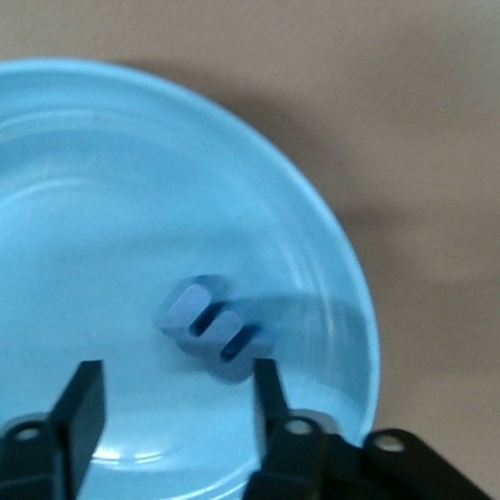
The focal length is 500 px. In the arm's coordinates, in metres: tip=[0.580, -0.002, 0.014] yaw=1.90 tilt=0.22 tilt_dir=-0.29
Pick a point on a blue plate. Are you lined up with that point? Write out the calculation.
Blue plate: pixel (1, 233)
Spot straight below the gripper: (186, 358)
Error right in the image ≈ -0.064 m
Error up in the image ≈ 0.046 m
Image right, in the arm's axes = (cos(yaw), sin(yaw)) = (cos(1.90), sin(1.90)) = (-0.323, 0.946)
Image up, in the arm's axes = (-sin(yaw), cos(yaw)) = (-0.946, -0.323)
Move = error right × image right + error up × image up = -0.064 × (-0.323, 0.946) + 0.046 × (-0.946, -0.323) = (-0.023, -0.075) m
New position = tip + move = (0.580, -0.002) + (-0.023, -0.075) = (0.557, -0.077) m
Length of the move = √((-0.023)² + (-0.075)²) = 0.078 m
Lined up (within 0.02 m)? 0.078 ≥ 0.02, so no
